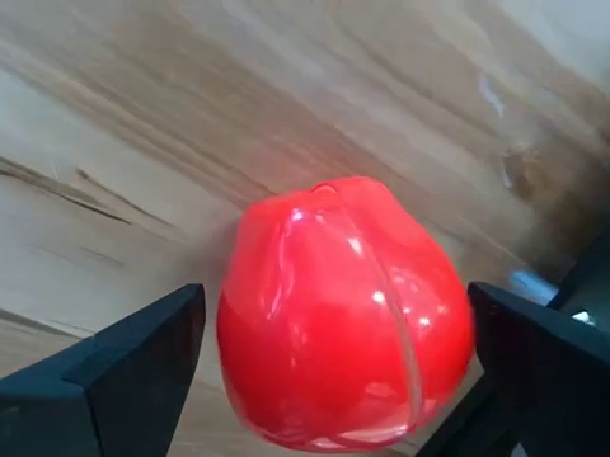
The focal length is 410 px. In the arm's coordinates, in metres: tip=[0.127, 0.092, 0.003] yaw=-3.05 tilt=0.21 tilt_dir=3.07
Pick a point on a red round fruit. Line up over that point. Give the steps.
Red round fruit: at (346, 311)
Spot straight below the gripper: (338, 300)
Gap right in the picture ≈ -0.007 m
Gap up in the picture ≈ 0.015 m (as if seen from straight overhead; perspective puts the point's pixel below the landing spot)
Picture right, in the arm's axes = (cos(yaw), sin(yaw)) = (cos(-3.05), sin(-3.05)) = (-0.996, -0.091)
Picture up, in the arm's axes = (-sin(yaw), cos(yaw)) = (0.091, -0.996)
Move = gap right × picture right + gap up × picture up = -0.007 × (-0.996, -0.091) + 0.015 × (0.091, -0.996) = (0.008, -0.014) m
Target = tip + move = (0.127, 0.092) + (0.008, -0.014) = (0.135, 0.078) m
Length of the move = √(0.008² + (-0.014)²) = 0.016 m
Lined up before the move (within 0.02 m)? 0.016 < 0.02, so yes
